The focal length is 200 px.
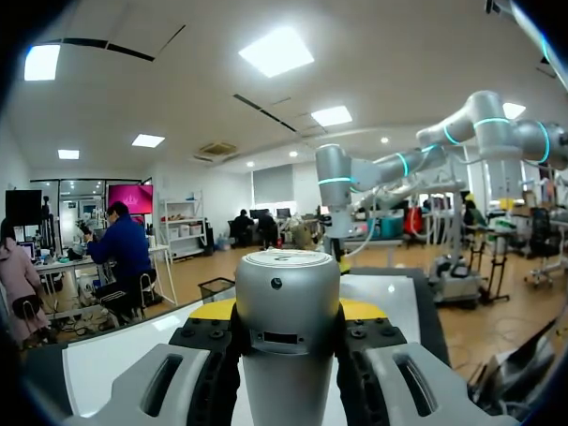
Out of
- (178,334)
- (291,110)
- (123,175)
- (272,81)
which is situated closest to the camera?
(178,334)

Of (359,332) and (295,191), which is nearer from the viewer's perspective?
(359,332)

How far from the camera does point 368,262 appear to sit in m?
3.082

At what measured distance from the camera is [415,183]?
4.135ft

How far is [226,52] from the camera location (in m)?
1.452

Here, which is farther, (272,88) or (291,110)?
(291,110)

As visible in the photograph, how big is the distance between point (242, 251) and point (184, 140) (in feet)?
10.331

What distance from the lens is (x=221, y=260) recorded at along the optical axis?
4.274 m

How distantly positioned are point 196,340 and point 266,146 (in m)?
4.841

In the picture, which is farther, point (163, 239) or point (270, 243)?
point (270, 243)

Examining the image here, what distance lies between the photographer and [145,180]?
179.83 inches

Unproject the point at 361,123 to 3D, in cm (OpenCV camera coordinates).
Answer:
(150.3, -178.1, 340.8)

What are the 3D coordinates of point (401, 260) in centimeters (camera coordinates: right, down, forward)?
(198.2, 80.7, 286.5)

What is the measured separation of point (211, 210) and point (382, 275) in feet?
17.656

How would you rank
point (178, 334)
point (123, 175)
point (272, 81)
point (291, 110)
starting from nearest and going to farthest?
point (178, 334) < point (272, 81) < point (291, 110) < point (123, 175)

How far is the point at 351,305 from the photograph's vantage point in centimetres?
8.8

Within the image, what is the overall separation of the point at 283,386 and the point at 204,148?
187.26 inches

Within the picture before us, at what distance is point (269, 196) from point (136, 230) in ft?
15.582

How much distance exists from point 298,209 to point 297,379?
5585 mm

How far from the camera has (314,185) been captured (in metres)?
5.421

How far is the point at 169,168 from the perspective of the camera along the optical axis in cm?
453.3

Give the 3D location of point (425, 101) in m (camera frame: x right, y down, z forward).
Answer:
(2.250, -1.826, 2.217)

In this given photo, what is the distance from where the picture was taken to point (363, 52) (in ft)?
4.837
